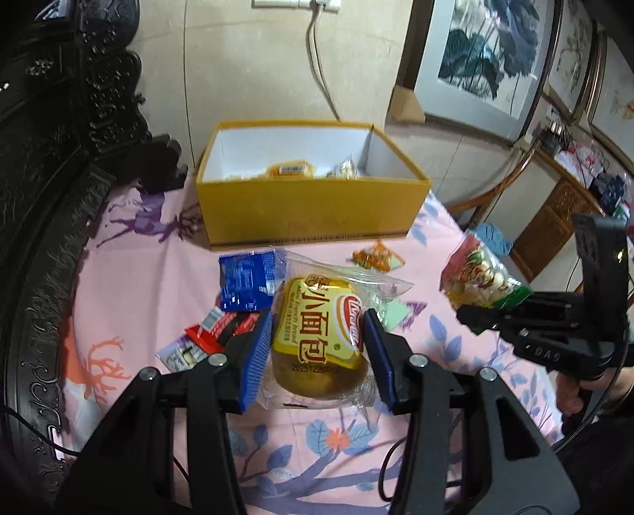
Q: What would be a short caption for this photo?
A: Gripper reaching for a packaged snack
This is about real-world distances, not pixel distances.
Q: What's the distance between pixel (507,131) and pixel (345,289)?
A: 39.4in
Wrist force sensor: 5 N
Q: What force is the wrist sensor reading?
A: 5 N
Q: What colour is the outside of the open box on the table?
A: The outside of the box is yellow.
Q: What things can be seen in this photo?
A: There are wrapped snacks, an open box, a patterned tablecloth, black grippers, framed pictures, dark carved furniture and part of a hand.
